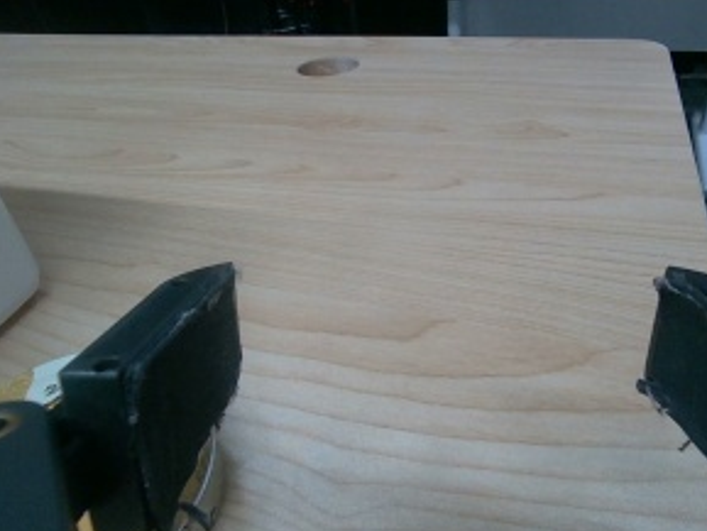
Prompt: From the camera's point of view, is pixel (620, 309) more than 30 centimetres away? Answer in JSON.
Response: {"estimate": false}

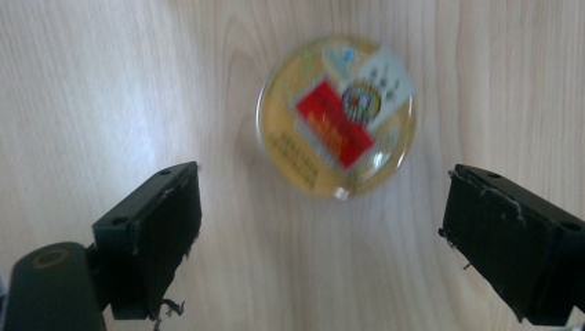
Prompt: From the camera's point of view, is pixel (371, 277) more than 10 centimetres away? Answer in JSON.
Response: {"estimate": true}

